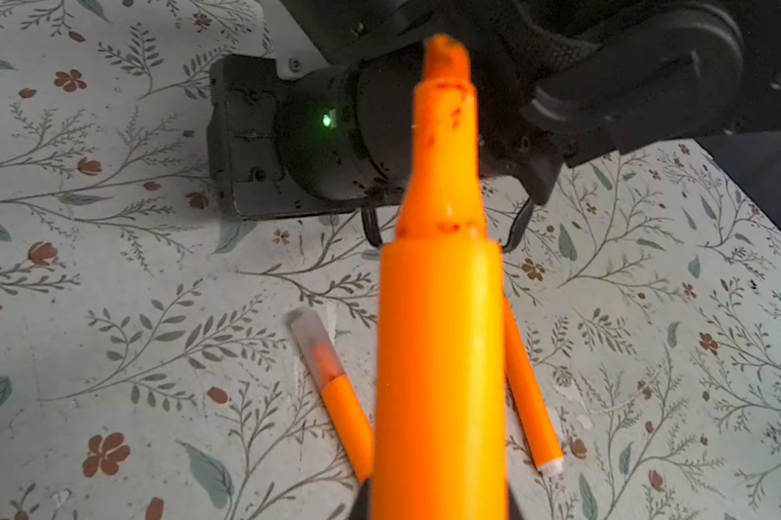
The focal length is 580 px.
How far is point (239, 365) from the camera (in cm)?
28.0
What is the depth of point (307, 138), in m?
0.237
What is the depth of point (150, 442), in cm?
24.3
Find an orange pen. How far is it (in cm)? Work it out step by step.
Pixel: (438, 374)
Edge pixels: (377, 363), (507, 364)
Apparent size = sqrt((507 - 377)^2 + (364 - 363)^2) = 130 px
Actual size: about 1.5 cm
Depth = focal length * actual size / apparent size = 580 * 1.5 / 130 = 6.7 cm
